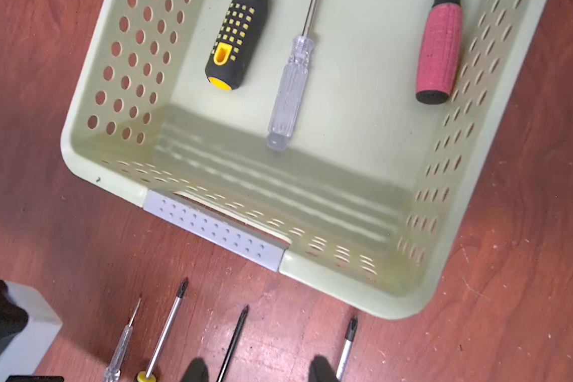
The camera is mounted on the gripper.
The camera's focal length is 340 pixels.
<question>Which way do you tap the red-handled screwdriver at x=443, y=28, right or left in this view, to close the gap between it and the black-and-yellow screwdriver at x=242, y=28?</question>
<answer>left</answer>
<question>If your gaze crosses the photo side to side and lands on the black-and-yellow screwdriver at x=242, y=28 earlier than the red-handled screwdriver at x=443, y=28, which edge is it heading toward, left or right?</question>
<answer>right</answer>
